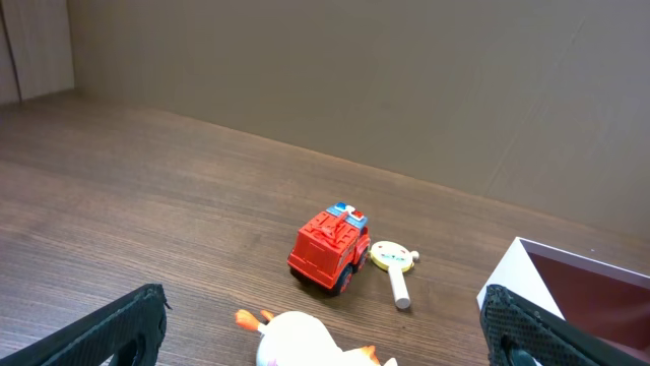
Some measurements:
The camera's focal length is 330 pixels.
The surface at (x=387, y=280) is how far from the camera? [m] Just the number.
0.369
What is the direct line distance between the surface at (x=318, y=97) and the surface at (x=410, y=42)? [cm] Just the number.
17.5
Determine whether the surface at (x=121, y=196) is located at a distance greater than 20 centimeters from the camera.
yes
